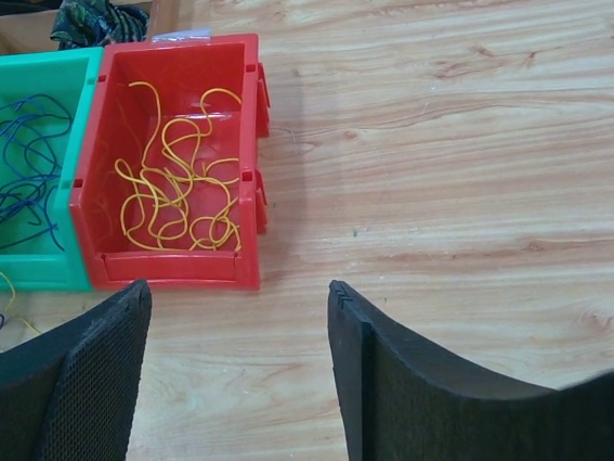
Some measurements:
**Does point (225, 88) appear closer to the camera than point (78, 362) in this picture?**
no

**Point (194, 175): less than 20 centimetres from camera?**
no

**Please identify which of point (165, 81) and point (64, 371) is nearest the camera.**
point (64, 371)

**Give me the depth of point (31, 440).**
6 centimetres

